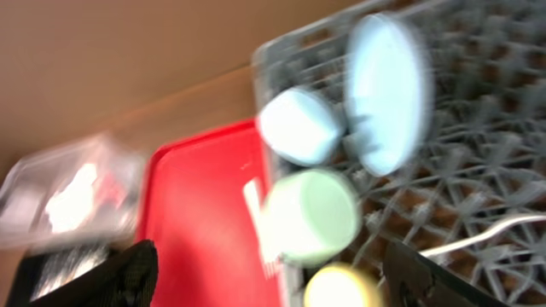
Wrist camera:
Range to the surface at column 526, row 200? -> 0.320 metres.
Range to the surface at column 497, row 150? -> 0.353 metres.
Range to the white spoon seen at column 490, row 232? -> 0.318 metres.
Range to the surface at column 356, row 110? -> 0.411 metres.
Range to the surface at column 356, row 215? -> 0.334 metres.
Range to the surface at column 27, row 292? -> 0.595 metres.
